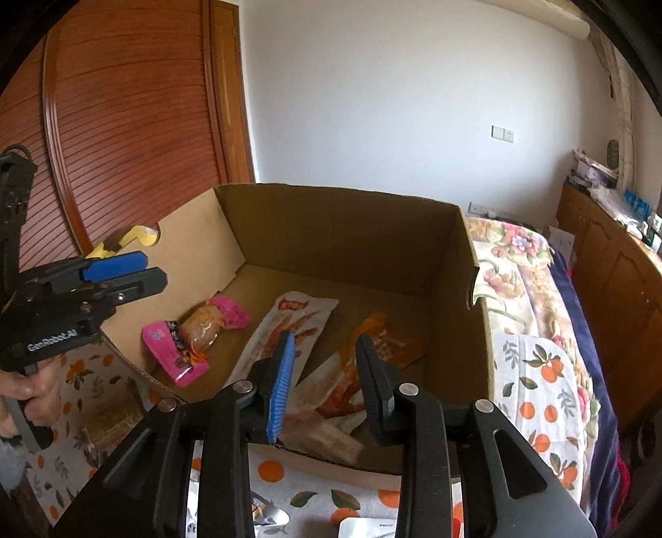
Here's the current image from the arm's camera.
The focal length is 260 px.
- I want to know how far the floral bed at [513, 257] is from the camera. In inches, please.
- It's roughly 31.3in from the lens.
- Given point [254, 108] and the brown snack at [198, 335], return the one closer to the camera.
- Closer: the brown snack at [198, 335]
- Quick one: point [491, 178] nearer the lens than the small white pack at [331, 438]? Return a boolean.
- False
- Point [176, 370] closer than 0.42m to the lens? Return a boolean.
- True
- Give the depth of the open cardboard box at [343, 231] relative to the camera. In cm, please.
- I'd estimate 28.3cm.
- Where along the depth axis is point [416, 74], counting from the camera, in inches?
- Maybe 47.9in.
